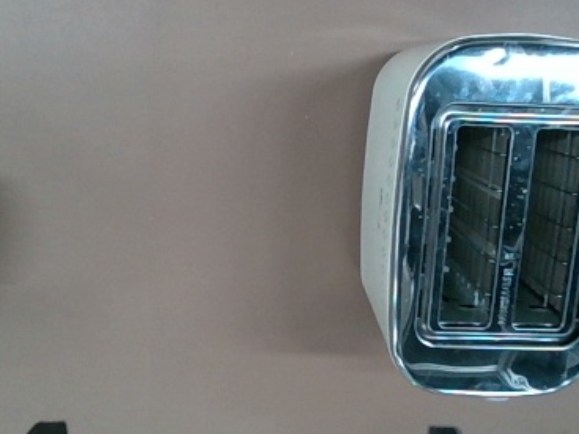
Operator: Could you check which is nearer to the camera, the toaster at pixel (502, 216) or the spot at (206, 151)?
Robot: The toaster at pixel (502, 216) is nearer the lens.
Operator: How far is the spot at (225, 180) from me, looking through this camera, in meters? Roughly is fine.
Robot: Its depth is about 0.57 m.
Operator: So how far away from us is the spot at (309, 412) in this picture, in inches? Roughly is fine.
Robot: Looks like 25 in.
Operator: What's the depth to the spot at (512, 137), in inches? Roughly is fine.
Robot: Estimated at 15 in.
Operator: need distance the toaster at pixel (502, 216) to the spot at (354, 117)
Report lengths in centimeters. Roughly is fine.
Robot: About 20 cm, straight-line.
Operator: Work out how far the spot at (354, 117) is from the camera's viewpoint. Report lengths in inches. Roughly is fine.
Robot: About 22 in from the camera.
